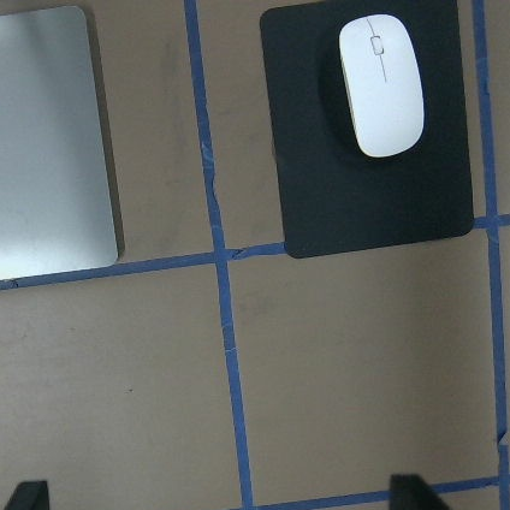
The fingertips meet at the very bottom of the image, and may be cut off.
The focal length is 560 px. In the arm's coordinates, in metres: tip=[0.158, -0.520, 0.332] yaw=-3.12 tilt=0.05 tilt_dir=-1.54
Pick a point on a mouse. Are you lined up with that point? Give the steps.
Mouse: pixel (381, 75)
Where the gripper would land: (189, 329)
Gap right in the image ≈ 0.156 m
Gap up in the image ≈ 0.207 m
Image right, in the arm's axes = (cos(yaw), sin(yaw)) = (cos(-3.12), sin(-3.12)) = (-1.000, -0.022)
Image up, in the arm's axes = (-sin(yaw), cos(yaw)) = (0.022, -1.000)
Move = gap right × image right + gap up × image up = 0.156 × (-1.000, -0.022) + 0.207 × (0.022, -1.000) = (-0.151, -0.210) m
New position = tip + move = (0.158, -0.520) + (-0.151, -0.210) = (0.007, -0.730) m
Distance to move = √((-0.151)² + (-0.210)²) = 0.259 m
Lined up (within 0.02 m)? 0.259 ≥ 0.02, so no
